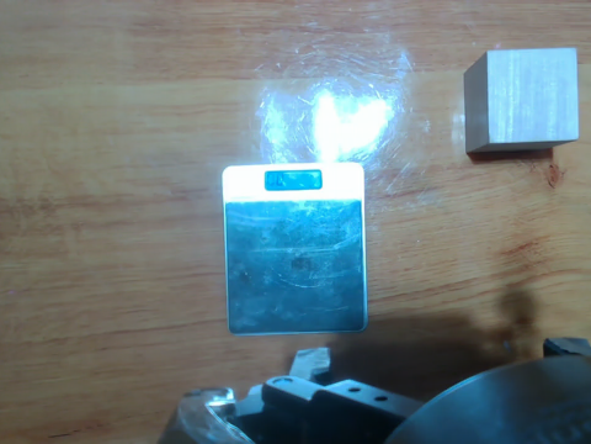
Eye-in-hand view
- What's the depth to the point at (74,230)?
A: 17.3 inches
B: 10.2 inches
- A
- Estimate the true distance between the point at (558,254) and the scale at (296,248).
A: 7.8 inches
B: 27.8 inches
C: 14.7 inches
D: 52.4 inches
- A
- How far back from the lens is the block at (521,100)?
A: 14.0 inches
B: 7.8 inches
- A
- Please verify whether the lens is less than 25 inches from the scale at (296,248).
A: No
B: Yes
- B
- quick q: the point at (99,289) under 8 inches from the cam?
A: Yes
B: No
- B
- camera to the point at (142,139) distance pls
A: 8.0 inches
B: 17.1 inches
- B
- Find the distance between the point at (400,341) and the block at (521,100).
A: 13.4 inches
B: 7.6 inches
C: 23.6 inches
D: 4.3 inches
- B
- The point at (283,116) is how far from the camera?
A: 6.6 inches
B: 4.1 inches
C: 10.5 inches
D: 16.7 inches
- D
